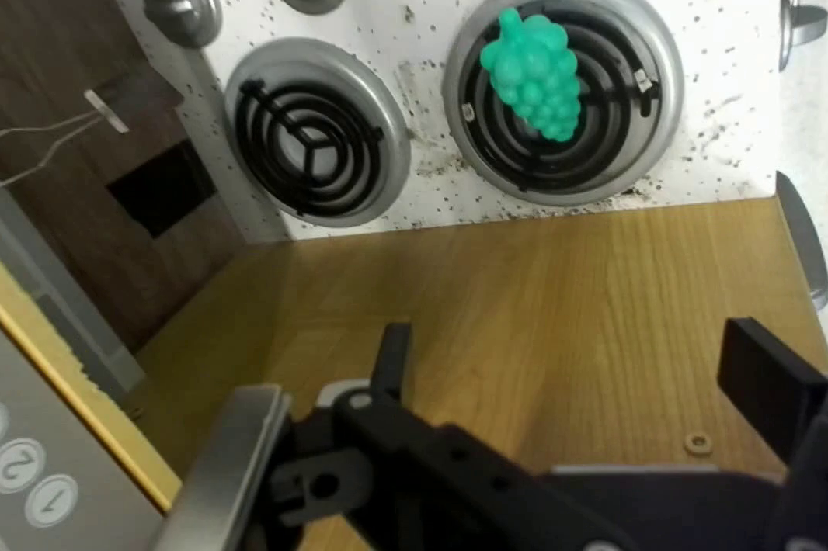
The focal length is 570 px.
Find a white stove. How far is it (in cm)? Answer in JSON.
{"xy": [673, 146], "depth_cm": 32.7}
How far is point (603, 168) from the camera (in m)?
0.329
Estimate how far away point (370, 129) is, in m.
0.364
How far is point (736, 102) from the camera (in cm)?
30.4
